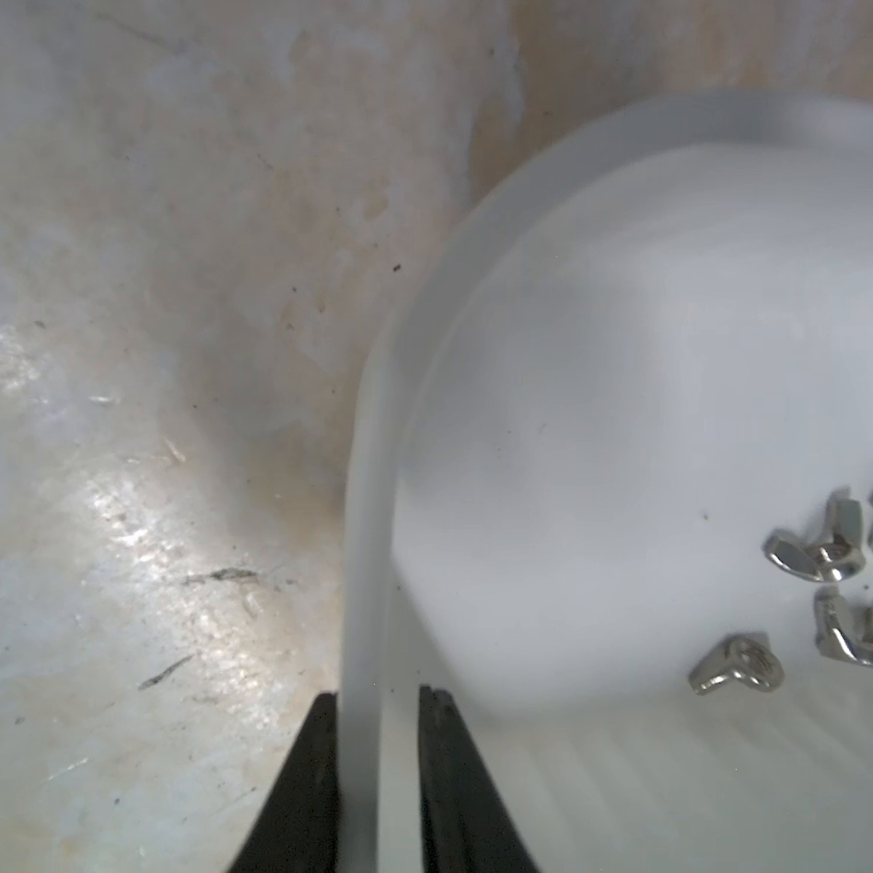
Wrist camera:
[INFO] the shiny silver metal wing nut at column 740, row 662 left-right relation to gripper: Right
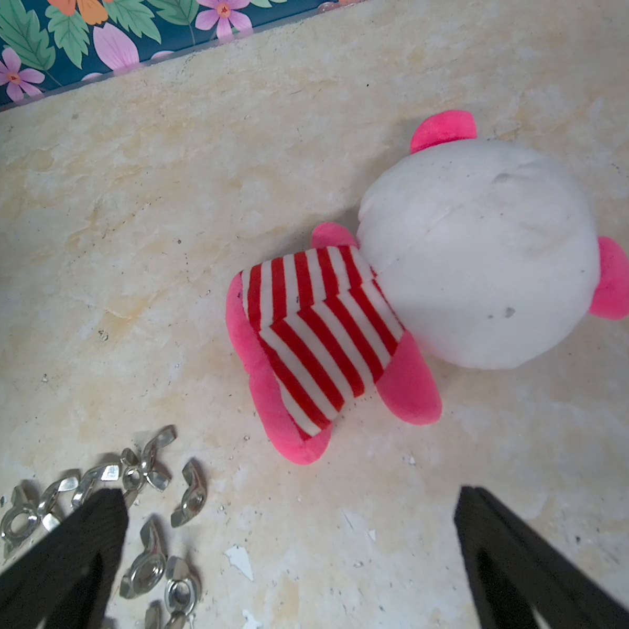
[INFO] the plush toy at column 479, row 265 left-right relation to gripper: Right
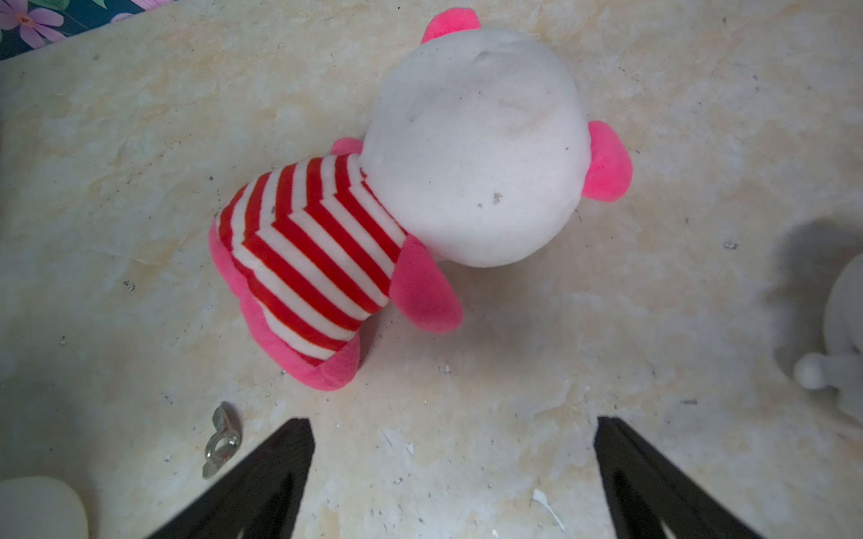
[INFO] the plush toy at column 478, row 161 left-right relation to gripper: Right
